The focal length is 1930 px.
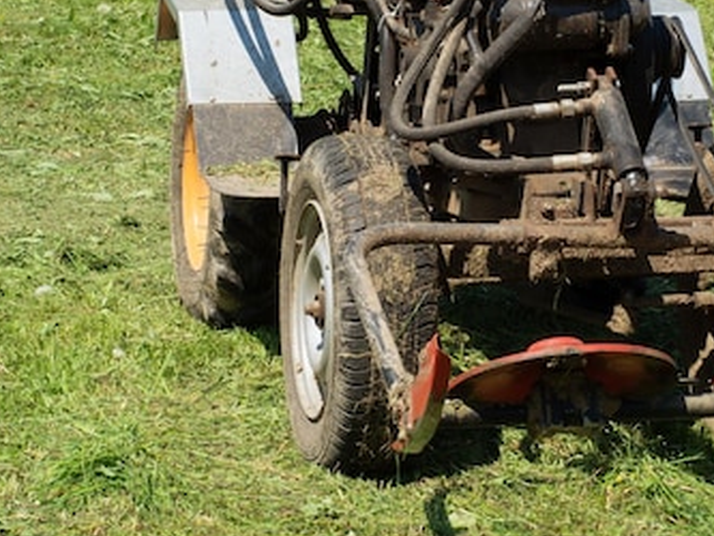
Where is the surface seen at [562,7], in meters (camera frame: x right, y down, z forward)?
(0.52, -0.66, 4.87)

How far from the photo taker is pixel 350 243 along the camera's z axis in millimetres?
4488

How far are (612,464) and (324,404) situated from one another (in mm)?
770

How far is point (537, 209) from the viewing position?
15.9 ft

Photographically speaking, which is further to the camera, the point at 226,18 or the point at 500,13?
the point at 226,18

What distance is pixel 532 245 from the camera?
14.5 feet

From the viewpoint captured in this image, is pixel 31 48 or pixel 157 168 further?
pixel 31 48

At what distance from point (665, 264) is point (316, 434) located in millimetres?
1002

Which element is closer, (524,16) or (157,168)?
(524,16)

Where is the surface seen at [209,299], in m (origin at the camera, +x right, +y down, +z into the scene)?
(-0.48, 0.10, 6.28)

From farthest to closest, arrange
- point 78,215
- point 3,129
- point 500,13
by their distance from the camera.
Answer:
point 3,129 > point 78,215 > point 500,13

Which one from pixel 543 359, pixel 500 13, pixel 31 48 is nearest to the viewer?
pixel 543 359

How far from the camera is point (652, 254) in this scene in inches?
179

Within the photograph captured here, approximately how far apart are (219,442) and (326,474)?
17.6 inches

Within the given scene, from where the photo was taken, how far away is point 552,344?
4090 mm

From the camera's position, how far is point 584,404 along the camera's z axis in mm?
4157

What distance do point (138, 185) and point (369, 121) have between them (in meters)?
2.60

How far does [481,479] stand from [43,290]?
2.26 m

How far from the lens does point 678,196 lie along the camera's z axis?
4870 mm

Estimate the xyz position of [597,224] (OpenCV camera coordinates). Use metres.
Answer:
(0.57, -0.10, 4.56)

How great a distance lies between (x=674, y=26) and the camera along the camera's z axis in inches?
207

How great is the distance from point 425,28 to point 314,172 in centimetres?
63

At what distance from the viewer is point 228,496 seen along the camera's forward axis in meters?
4.90
